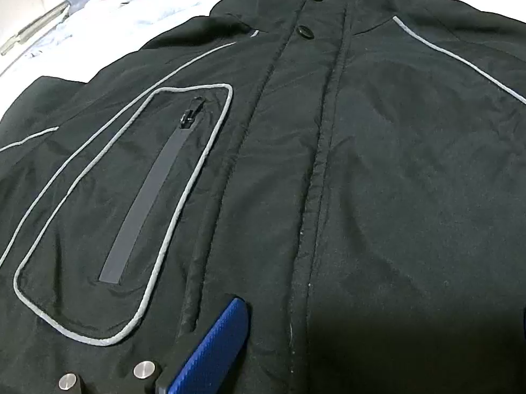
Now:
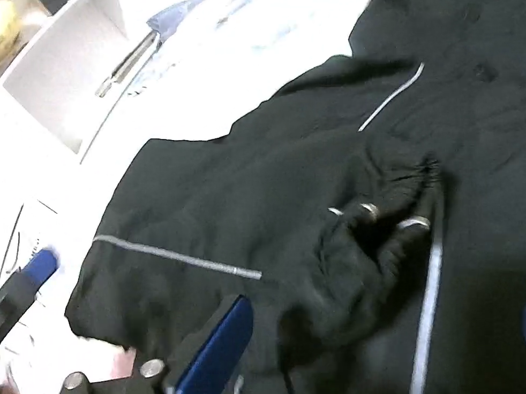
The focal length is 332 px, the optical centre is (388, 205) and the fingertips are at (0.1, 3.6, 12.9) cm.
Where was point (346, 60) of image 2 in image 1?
[201, 19]
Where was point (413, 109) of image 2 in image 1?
[235, 54]
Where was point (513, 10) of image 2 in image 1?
out of view
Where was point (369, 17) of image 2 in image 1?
out of view
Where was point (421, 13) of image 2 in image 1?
out of view
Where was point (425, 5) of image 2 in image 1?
out of view
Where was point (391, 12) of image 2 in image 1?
out of view
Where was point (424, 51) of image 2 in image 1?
[265, 19]
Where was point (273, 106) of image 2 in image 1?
[132, 56]
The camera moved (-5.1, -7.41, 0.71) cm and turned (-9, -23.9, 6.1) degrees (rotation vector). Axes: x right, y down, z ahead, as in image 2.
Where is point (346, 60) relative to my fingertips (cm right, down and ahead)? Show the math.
Same point in image 1: (201, 19)
Lens distortion: too large to triangulate
Estimated depth ≈ 25.1 cm
Right of the camera ≈ -3.4 cm
Down from the camera ≈ -11.9 cm
Offset = (right, down, depth) - fingertips = (-3.4, -11.9, 25.1) - (0.1, 3.6, 12.9) = (-3.5, -15.5, 12.2) cm
Between the fingers? no
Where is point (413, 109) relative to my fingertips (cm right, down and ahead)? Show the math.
Same point in image 1: (235, 54)
Lens distortion: too large to triangulate
Estimated depth ≈ 21.3 cm
Right of the camera ≈ 1.7 cm
Down from the camera ≈ -6.4 cm
Offset = (right, down, depth) - fingertips = (1.7, -6.4, 21.3) - (0.1, 3.6, 12.9) = (1.6, -10.0, 8.4) cm
Between the fingers? no
